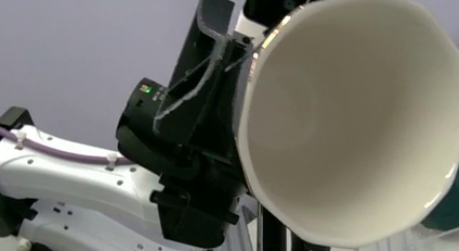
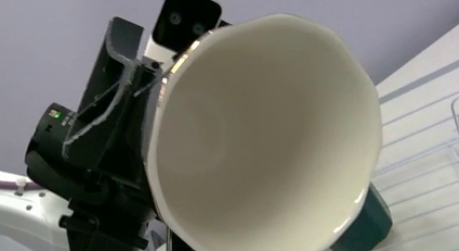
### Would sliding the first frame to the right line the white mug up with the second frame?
no

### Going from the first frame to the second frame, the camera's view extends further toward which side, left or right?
right

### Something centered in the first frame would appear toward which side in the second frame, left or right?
left

